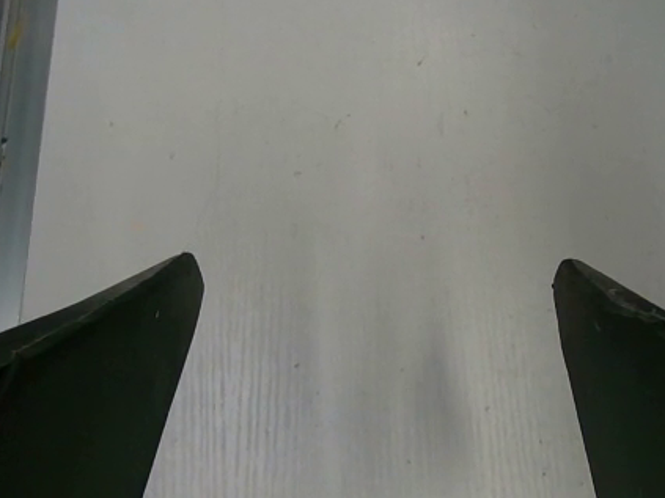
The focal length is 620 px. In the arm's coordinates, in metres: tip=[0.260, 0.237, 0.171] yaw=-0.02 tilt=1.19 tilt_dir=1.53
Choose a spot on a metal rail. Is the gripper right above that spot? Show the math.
Metal rail: at (0, 55)
Where the gripper would land: (372, 334)
Error right in the picture ≈ -0.214 m
Error up in the picture ≈ 0.154 m
Picture right, in the arm's axes = (cos(yaw), sin(yaw)) = (cos(-0.02), sin(-0.02)) = (1.000, -0.020)
Picture up, in the arm's axes = (-sin(yaw), cos(yaw)) = (0.020, 1.000)
Move = error right * picture right + error up * picture up = -0.214 * (1.000, -0.020) + 0.154 * (0.020, 1.000) = (-0.211, 0.158) m
Target = tip + move = (0.260, 0.237) + (-0.211, 0.158) = (0.049, 0.395) m
Length of the move = sqrt((-0.211)^2 + 0.158^2) = 0.264 m
Lined up (within 0.02 m)? 0.264 >= 0.02, so no
